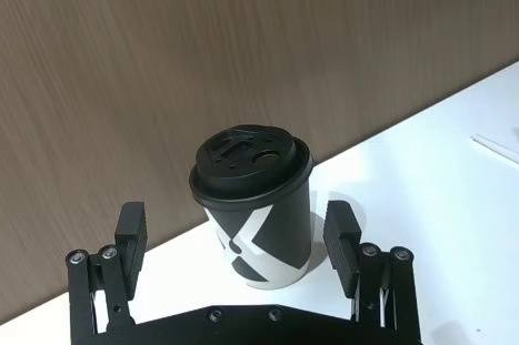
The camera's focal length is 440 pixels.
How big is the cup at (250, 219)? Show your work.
Physical size: about 12.2 cm
Edge pixels: (250, 125), (250, 285)
Size in pixels = 285 - 125 = 160 px
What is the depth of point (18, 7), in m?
0.31
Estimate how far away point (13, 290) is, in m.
0.38
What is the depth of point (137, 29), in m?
0.35
